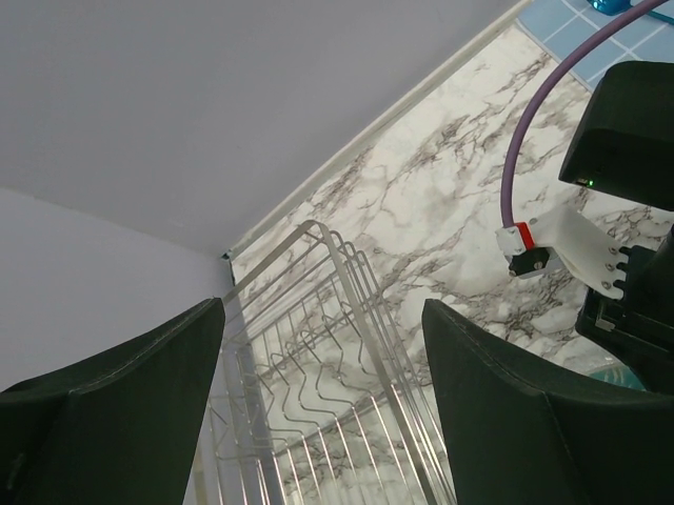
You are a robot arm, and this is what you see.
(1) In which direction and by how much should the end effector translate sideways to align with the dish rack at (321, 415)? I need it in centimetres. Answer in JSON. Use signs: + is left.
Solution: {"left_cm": 1.6}
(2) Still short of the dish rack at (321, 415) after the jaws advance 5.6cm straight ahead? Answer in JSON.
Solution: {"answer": true}
